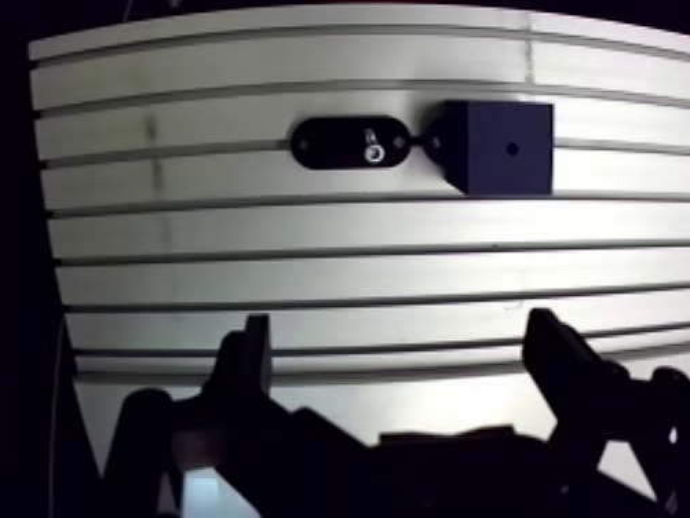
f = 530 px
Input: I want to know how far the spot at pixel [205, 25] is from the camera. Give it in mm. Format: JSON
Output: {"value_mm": 421}
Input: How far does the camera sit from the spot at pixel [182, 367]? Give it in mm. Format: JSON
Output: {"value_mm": 515}
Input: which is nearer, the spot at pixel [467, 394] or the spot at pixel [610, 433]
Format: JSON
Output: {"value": "spot at pixel [610, 433]"}
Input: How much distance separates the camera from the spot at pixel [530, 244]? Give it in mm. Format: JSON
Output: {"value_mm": 496}
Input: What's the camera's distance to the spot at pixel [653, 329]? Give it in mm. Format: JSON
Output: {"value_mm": 532}
